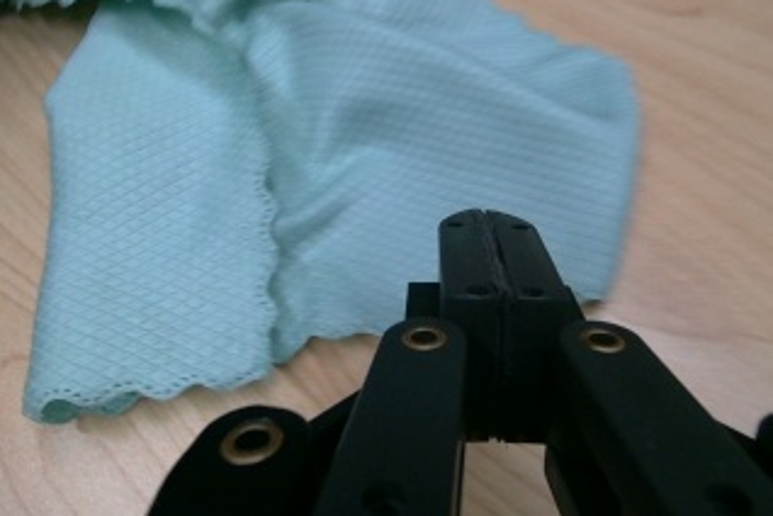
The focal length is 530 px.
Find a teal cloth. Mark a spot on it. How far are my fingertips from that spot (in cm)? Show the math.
Where the fingertips would meet: pixel (480, 279), depth ≈ 11.2 cm
Teal cloth: pixel (305, 101), depth ≈ 15.3 cm
Ahead = object depth − fingertip depth = 15.3 − 11.2 = 4.1 cm
Right of the fingertips ≈ -4.7 cm
Down from the fingertips ≈ -4.9 cm
Straight-line distance = √(ahead² + right² + down²) = √(4.1² + (-4.7)² + (-4.9)²) = 7.9 cm
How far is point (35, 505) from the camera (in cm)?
11.4
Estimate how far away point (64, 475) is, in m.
0.116
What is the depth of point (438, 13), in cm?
17.6
